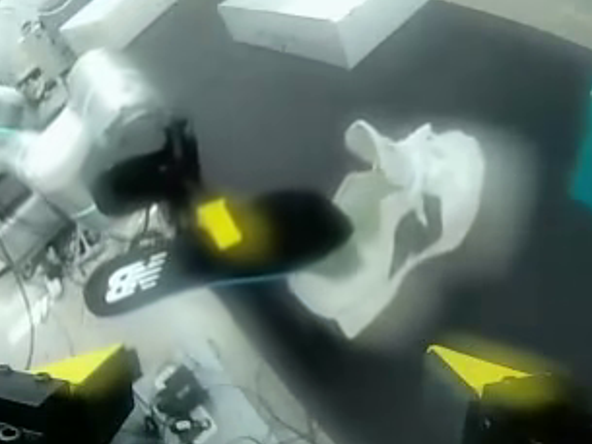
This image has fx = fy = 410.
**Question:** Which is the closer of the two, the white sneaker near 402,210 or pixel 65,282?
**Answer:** white sneaker near 402,210

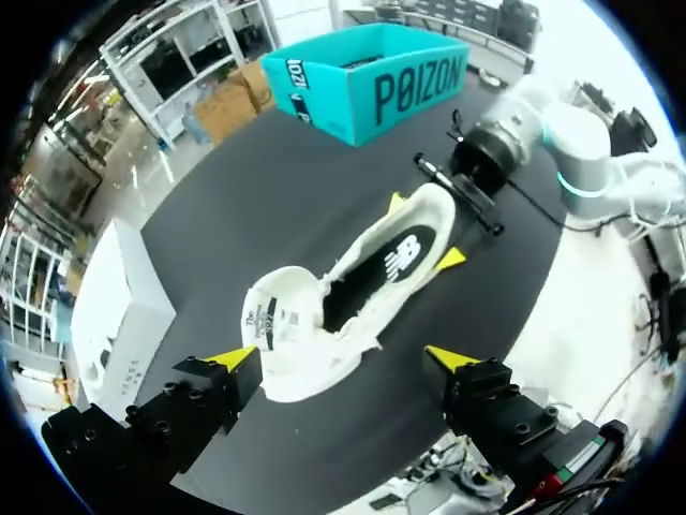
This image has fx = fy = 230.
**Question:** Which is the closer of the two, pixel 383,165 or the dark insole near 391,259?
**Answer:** dark insole near 391,259

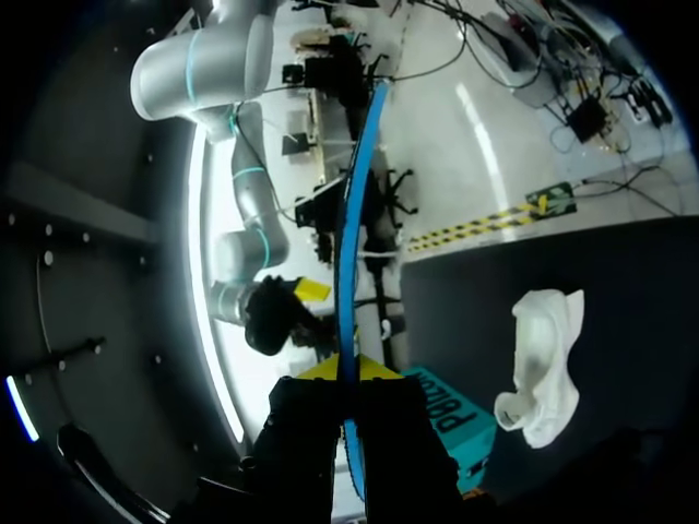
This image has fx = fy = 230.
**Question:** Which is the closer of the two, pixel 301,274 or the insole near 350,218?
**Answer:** insole near 350,218

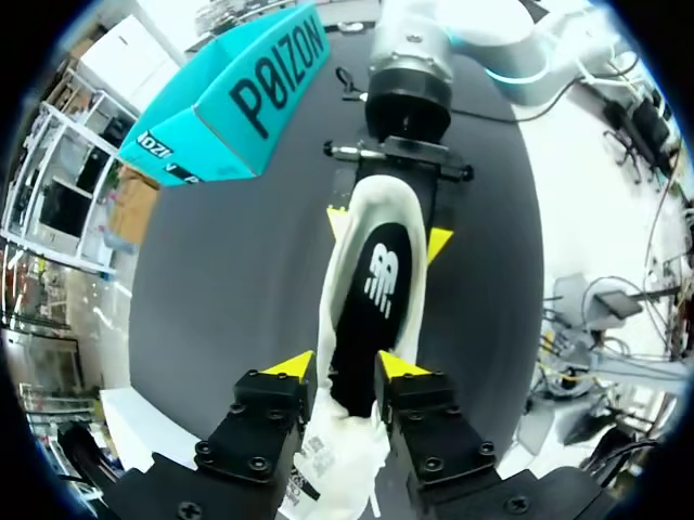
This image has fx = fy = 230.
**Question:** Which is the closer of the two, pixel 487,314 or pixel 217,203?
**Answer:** pixel 487,314

